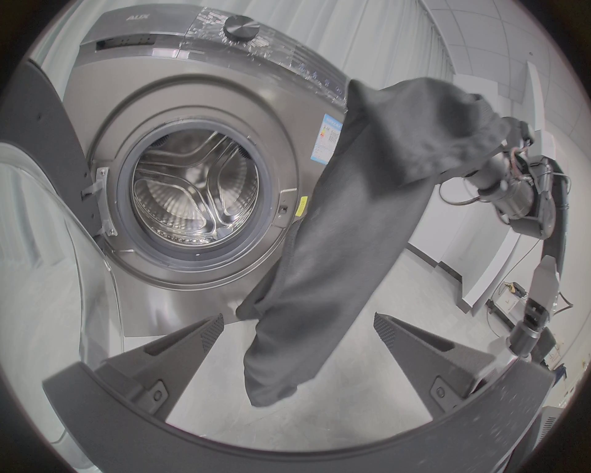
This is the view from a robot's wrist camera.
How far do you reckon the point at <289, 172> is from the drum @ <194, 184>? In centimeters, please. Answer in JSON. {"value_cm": 37.6}
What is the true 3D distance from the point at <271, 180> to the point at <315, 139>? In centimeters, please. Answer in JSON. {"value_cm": 13.8}
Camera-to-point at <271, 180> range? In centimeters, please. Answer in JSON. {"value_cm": 33.6}
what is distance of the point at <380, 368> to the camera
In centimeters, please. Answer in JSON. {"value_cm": 50.0}
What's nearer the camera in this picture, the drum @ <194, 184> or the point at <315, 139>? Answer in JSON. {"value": "point at <315, 139>"}
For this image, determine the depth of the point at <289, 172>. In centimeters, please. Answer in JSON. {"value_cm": 35.1}
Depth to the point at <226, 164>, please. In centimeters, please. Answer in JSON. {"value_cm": 52.6}
